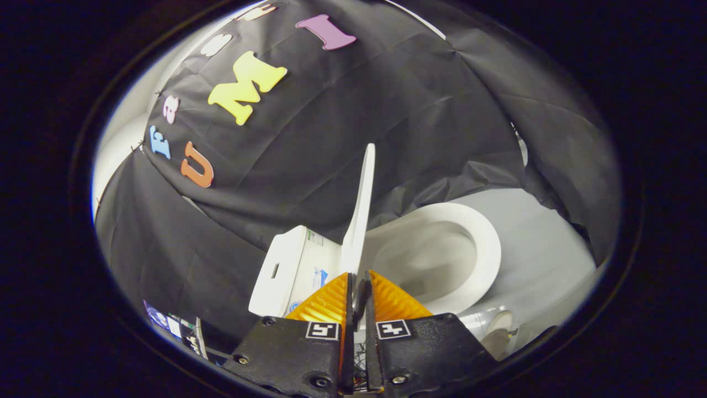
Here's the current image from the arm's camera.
relative depth the surface at [322, 219] wrt the surface at [338, 171]: 11.0 inches
relative depth the surface at [329, 228] wrt the surface at [248, 199]: 8.7 inches
relative depth the surface at [297, 121] wrt the surface at [446, 106]: 4.7 inches
